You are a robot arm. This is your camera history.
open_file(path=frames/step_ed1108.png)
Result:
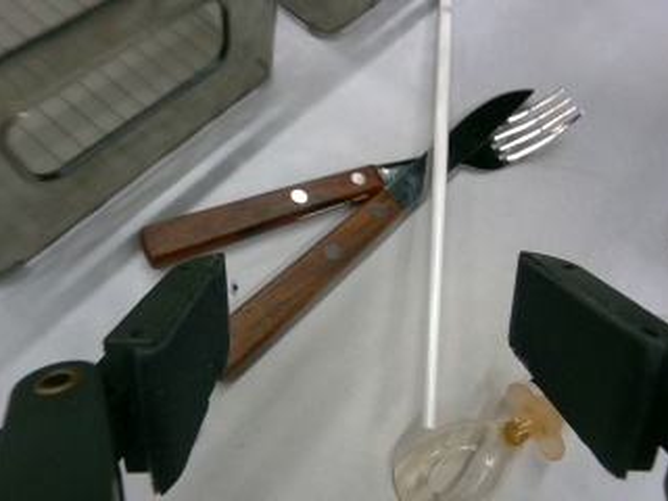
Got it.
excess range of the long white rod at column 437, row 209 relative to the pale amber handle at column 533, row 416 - 4.3 cm
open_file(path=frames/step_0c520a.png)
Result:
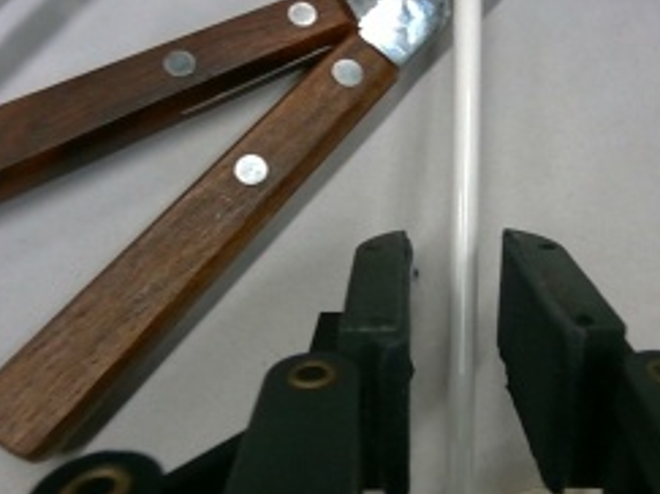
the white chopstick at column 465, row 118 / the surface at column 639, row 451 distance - 7.9 cm
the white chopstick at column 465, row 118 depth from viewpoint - 12.2 cm
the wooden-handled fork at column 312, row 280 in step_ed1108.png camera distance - 16.8 cm
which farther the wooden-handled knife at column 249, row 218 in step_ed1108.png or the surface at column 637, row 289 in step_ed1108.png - the surface at column 637, row 289 in step_ed1108.png
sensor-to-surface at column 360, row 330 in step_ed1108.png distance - 17.4 cm
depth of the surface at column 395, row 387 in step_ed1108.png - 16.7 cm
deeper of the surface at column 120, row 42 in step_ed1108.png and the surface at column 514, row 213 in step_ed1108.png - the surface at column 514, row 213 in step_ed1108.png
